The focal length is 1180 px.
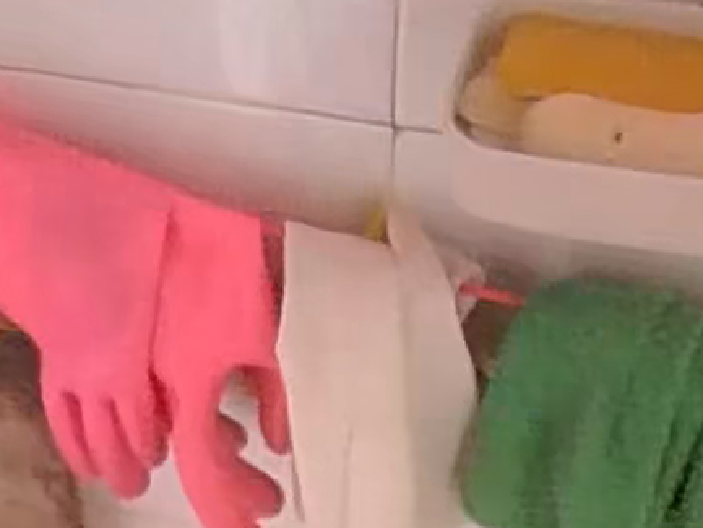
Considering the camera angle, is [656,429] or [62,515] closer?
[656,429]

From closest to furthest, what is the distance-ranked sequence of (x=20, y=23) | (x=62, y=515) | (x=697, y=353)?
(x=697, y=353), (x=20, y=23), (x=62, y=515)

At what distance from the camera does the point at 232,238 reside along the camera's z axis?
19.29 inches

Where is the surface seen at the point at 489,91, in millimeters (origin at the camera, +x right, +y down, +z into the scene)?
(46, -57, 391)

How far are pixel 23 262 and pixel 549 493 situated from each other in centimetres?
24.3

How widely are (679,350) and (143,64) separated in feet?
0.871

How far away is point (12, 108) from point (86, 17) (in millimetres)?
70

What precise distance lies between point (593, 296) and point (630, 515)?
9.4 cm

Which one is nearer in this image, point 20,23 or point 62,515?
point 20,23

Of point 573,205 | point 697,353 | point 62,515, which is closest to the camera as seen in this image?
point 573,205

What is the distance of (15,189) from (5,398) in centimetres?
18.6

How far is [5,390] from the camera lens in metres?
0.634

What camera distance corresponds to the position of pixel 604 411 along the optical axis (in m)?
0.462

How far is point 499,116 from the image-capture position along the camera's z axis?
38.7 cm

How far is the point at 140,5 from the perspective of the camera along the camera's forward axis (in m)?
0.527

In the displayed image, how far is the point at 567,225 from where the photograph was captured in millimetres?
370

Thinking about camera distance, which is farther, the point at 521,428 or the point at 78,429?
the point at 78,429

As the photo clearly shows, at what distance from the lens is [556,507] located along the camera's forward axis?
0.494 meters

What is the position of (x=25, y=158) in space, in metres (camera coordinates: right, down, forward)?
(-0.135, -0.044, 0.486)

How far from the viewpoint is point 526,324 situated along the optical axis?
47.0cm

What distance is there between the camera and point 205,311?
0.499m

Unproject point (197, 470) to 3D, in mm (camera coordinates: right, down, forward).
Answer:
(-69, 92, 529)

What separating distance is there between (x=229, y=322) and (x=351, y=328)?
0.202 feet
